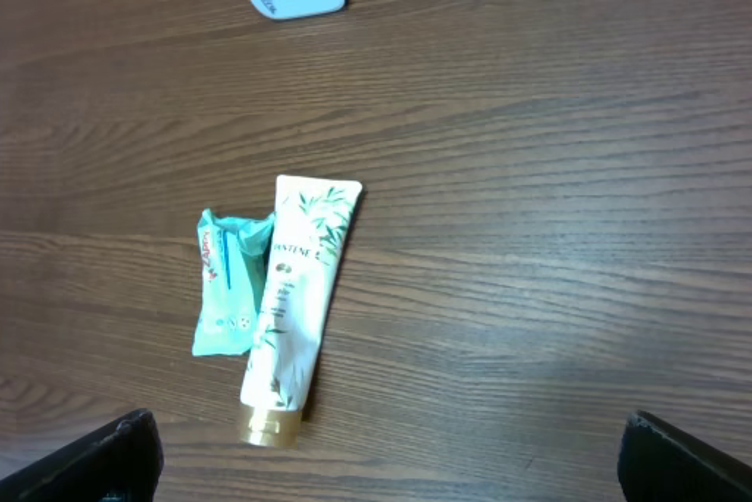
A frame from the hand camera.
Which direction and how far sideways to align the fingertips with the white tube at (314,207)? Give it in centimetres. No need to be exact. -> left: 6 cm
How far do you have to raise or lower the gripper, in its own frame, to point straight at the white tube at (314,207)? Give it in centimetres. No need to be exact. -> down: 5 cm
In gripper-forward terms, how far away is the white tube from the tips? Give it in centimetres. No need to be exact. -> 29 cm
